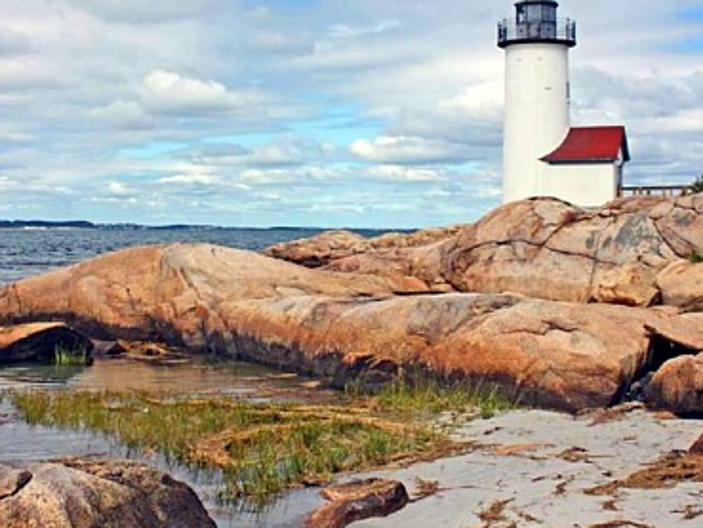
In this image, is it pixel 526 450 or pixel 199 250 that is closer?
pixel 526 450

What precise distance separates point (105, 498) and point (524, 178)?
3649 cm

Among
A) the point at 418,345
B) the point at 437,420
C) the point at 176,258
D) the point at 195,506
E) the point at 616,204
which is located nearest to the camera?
the point at 195,506

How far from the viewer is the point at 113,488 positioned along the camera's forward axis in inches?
336

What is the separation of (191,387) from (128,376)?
6.70 feet

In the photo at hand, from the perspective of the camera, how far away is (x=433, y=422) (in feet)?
48.6

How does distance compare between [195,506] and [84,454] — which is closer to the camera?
[195,506]

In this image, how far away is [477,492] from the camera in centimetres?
1069

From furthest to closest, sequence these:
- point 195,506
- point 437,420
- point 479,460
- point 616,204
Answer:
point 616,204
point 437,420
point 479,460
point 195,506

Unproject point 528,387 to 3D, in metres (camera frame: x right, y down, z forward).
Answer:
(2.65, 1.85, 16.71)

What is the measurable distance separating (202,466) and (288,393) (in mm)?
6280

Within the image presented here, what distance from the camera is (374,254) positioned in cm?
3243

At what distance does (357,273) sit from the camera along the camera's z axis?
29.5 meters

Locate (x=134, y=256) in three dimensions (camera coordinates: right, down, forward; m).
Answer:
(-5.43, -0.19, 27.57)

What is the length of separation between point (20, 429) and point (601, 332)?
8.70 metres

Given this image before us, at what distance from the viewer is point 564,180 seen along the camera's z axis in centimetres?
4191

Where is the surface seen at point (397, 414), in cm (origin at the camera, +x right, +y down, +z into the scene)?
(64, 210, 1554)

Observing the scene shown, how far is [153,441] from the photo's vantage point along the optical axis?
44.3ft

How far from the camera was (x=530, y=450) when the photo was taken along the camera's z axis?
41.8 feet

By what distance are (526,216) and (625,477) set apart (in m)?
19.4

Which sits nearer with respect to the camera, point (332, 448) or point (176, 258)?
point (332, 448)

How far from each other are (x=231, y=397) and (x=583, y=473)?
7.81 m

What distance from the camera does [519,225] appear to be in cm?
2978
